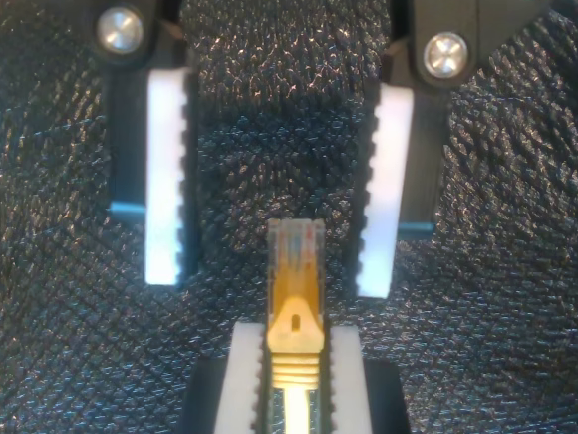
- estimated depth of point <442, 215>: 40 cm
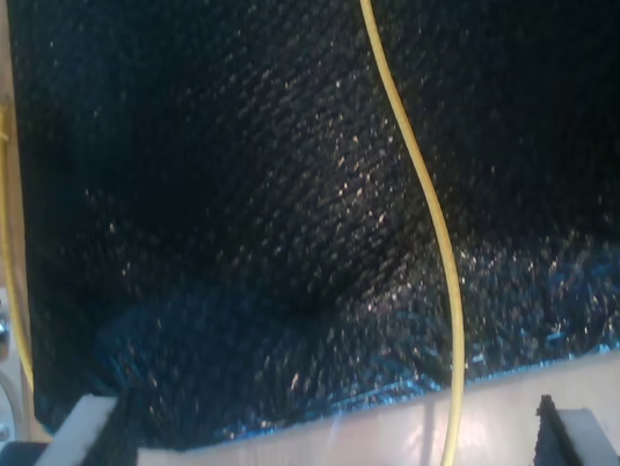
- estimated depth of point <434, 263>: 38 cm
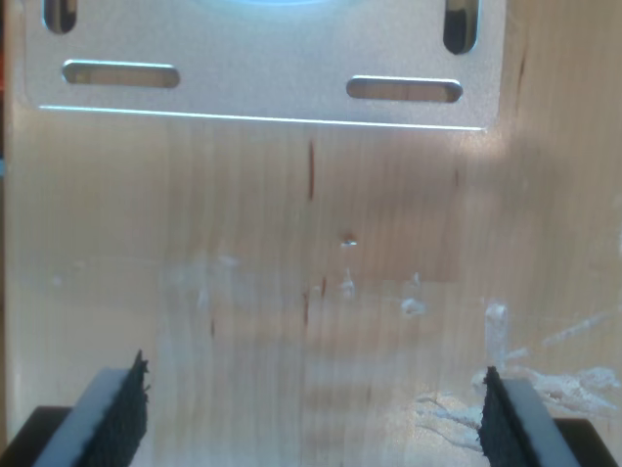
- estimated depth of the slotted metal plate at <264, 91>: 16 cm
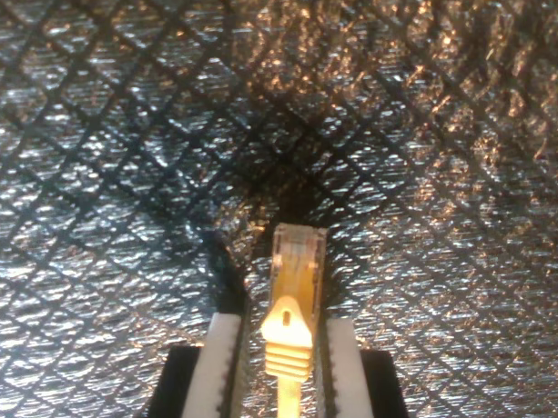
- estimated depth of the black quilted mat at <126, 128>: 12 cm
